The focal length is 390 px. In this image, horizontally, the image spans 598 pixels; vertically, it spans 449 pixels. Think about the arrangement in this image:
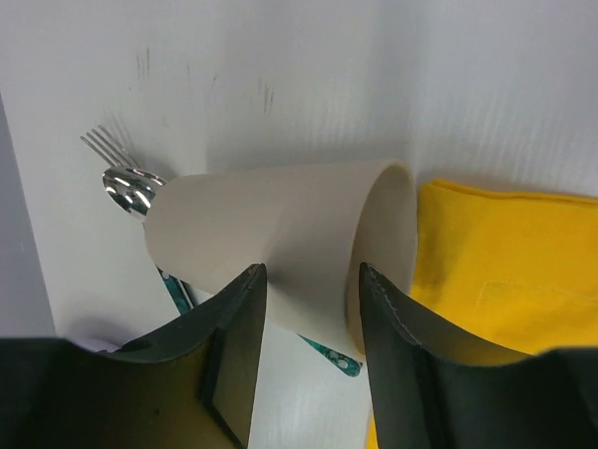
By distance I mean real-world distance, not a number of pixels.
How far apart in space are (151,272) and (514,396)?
30.9 cm

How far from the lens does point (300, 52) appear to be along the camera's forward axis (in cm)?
19.7

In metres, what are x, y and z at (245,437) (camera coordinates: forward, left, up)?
(0.101, 0.014, -0.056)

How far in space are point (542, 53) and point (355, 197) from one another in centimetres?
10.0

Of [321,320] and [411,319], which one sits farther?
[321,320]

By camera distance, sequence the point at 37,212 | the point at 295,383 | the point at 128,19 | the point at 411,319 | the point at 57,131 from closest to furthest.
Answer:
the point at 411,319
the point at 128,19
the point at 295,383
the point at 57,131
the point at 37,212

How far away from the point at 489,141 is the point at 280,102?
109mm

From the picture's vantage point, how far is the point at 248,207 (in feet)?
0.53

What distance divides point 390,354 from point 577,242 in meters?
0.14

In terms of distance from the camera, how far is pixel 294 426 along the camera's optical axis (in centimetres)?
29.7

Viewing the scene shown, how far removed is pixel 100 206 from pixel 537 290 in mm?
309

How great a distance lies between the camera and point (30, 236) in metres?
0.39

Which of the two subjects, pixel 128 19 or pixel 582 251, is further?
pixel 128 19

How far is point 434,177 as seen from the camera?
0.614 feet

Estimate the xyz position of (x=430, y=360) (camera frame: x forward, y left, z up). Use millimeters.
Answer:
(60, -21, -21)

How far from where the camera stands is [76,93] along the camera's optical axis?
0.28m

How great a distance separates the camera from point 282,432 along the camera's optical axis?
1.004ft

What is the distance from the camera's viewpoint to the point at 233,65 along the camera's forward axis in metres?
0.22

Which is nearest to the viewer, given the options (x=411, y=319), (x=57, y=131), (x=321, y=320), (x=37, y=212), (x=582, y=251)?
(x=411, y=319)

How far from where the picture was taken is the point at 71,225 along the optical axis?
1.125 ft

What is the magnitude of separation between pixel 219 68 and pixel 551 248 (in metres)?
0.20

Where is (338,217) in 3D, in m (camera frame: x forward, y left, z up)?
(0.134, -0.014, 0.003)
